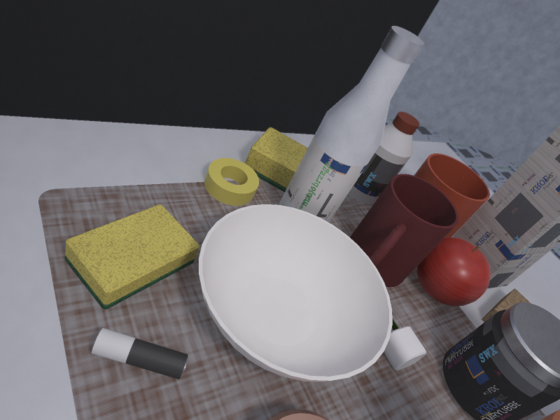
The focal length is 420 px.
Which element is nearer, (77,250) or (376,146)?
(77,250)

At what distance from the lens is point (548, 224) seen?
44.4 centimetres

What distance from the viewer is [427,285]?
1.509 ft

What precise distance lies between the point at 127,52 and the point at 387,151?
1.430 ft

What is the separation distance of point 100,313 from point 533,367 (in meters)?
0.343

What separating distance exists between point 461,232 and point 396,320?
0.170 meters

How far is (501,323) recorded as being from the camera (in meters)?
0.362

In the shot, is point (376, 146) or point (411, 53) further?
point (376, 146)

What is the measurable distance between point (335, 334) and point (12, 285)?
0.874 ft

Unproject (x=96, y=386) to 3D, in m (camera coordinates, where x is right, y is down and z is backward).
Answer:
(-0.126, 0.122, -0.288)

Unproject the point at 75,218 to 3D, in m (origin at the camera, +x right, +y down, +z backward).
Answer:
(-0.185, 0.008, -0.378)

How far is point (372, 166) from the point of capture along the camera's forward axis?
0.535 meters

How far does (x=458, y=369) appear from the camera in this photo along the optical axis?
0.387 metres

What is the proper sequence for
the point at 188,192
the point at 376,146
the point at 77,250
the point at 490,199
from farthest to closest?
1. the point at 490,199
2. the point at 188,192
3. the point at 376,146
4. the point at 77,250

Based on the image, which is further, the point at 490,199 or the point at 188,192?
the point at 490,199

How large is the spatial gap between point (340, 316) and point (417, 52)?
0.242 m

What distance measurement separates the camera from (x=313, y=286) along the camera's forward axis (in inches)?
16.48

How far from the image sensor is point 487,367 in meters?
0.359

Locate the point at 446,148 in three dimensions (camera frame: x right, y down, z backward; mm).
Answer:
(320, -118, -807)

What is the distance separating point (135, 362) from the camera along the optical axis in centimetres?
29.8

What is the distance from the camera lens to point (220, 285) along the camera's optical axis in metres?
0.367

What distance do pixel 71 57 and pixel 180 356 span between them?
0.525 m

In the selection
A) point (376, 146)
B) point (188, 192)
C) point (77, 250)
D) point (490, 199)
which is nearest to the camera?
point (77, 250)
